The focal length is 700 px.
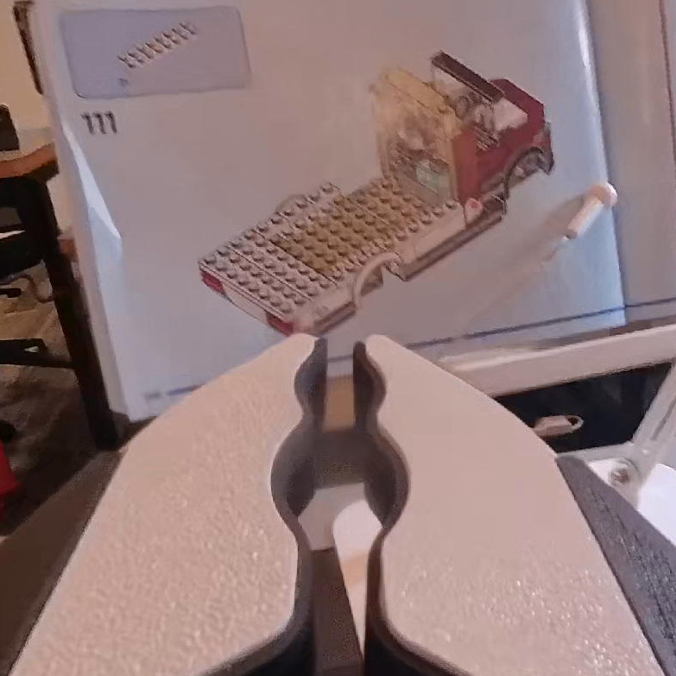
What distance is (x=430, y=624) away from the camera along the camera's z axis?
0.070 metres

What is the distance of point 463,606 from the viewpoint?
0.237 feet

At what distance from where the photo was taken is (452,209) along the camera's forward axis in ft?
0.802

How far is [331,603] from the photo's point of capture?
0.364 meters

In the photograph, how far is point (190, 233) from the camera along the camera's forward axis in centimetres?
22.7

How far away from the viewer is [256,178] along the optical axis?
0.232 metres

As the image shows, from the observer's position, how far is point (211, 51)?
22.5 cm
